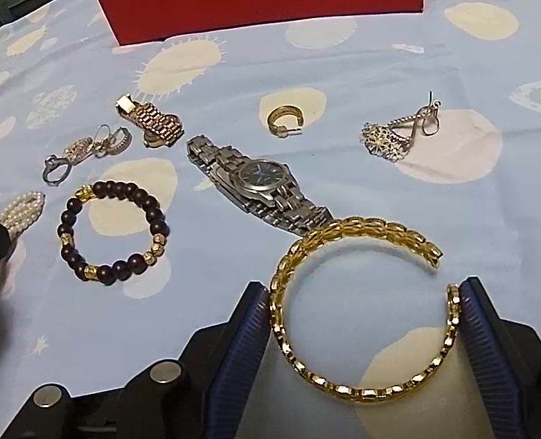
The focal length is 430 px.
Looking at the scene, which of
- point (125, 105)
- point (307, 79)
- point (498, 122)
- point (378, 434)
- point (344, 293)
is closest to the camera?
point (378, 434)

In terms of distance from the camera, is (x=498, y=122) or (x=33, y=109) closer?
(x=498, y=122)

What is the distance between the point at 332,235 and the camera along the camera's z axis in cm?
14.3

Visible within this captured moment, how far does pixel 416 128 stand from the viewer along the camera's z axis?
176 millimetres

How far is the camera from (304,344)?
5.34 inches

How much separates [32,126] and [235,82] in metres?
0.172

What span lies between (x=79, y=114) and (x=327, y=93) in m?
0.175

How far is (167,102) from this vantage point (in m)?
0.243

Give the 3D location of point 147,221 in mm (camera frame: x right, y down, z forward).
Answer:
(-56, 2, 188)

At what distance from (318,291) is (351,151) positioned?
0.216 feet

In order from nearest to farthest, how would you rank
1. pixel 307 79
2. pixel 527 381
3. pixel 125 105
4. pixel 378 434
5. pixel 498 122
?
pixel 527 381, pixel 378 434, pixel 498 122, pixel 307 79, pixel 125 105

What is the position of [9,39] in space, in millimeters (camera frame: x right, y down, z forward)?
(-366, -220, 459)

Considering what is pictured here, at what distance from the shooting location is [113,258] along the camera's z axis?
182 millimetres

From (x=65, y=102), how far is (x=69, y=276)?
0.166m

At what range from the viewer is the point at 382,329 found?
13.1 centimetres

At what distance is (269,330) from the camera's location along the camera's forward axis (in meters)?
0.133

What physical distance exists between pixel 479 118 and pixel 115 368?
0.185 meters

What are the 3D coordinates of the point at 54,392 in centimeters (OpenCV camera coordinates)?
(-4.7, 3.6, 7.6)

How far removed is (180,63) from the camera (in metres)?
0.267

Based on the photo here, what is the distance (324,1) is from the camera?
0.806 feet

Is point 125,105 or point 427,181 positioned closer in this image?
point 427,181

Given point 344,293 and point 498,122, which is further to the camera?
point 498,122
